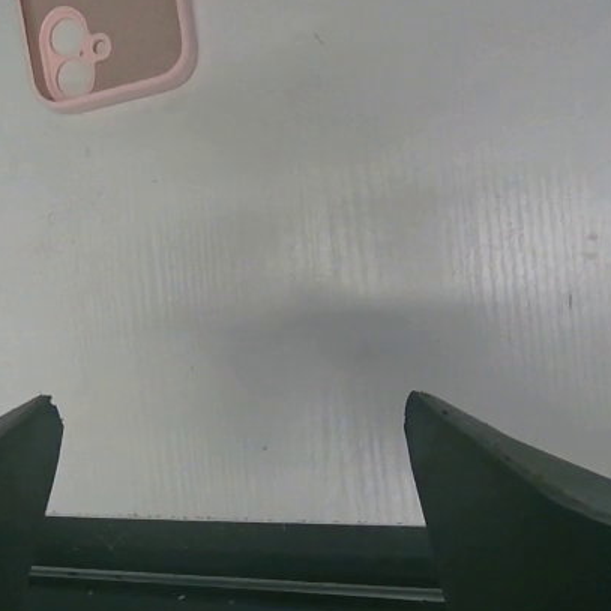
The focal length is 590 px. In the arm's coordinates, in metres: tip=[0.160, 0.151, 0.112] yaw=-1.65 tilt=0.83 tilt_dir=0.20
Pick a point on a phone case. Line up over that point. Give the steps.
Phone case: pixel (110, 33)
Spot straight below the gripper: (304, 357)
Error right in the picture ≈ -0.084 m
Error up in the picture ≈ 0.137 m
Picture right, in the arm's axes = (cos(yaw), sin(yaw)) = (cos(-1.65), sin(-1.65)) = (-0.079, -0.997)
Picture up, in the arm's axes = (-sin(yaw), cos(yaw)) = (0.997, -0.079)
Move = error right × picture right + error up × picture up = -0.084 × (-0.079, -0.997) + 0.137 × (0.997, -0.079) = (0.143, 0.073) m
Target = tip + move = (0.160, 0.151) + (0.143, 0.073) = (0.303, 0.224) m
Distance to move = √(0.143² + 0.073²) = 0.161 m
Lined up before the move (within 0.02 m)? 0.161 ≥ 0.02, so no
